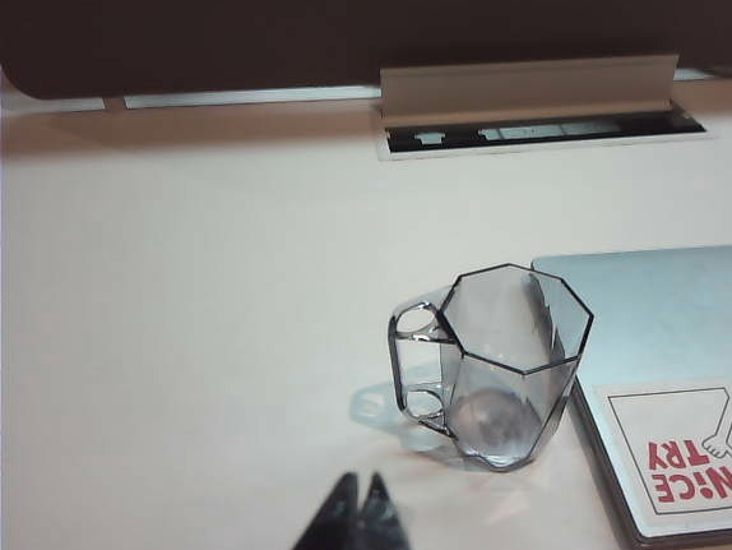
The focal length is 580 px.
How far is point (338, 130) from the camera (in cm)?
67.8
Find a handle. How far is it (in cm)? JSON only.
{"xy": [438, 334], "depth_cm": 31.3}
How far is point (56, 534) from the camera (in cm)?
31.7
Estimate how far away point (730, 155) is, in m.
0.651
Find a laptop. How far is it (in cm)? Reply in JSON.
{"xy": [695, 394], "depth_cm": 37.0}
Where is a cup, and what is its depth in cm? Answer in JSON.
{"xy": [482, 370], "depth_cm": 28.7}
